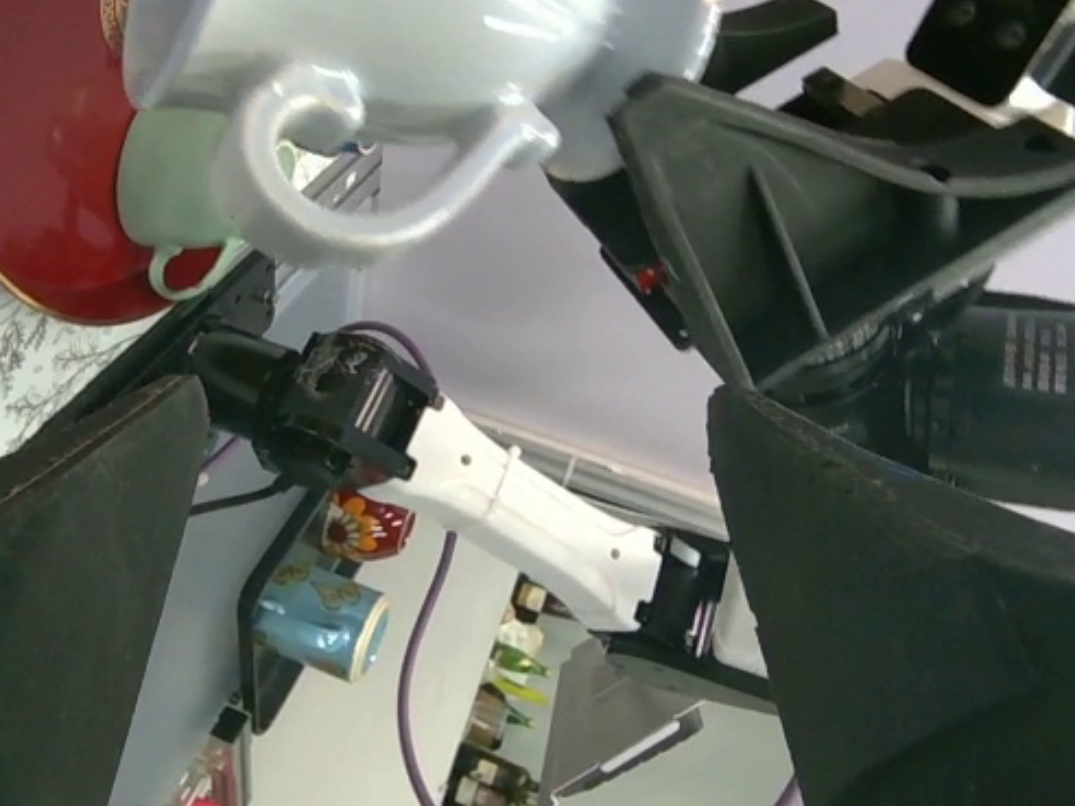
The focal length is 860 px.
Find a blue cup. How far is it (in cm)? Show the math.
Pixel: (320, 619)
Endpoints: (263, 596), (381, 643)
Span in the image = sqrt((381 - 263)^2 + (643 - 596)^2) = 127 px
Physical span ≈ 11.5 cm
Distance from the camera = focal length * physical span / span in the image = 860 * 11.5 / 127 = 77.9 cm
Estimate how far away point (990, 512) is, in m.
0.09
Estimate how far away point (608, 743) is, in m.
0.80
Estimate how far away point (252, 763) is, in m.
0.91
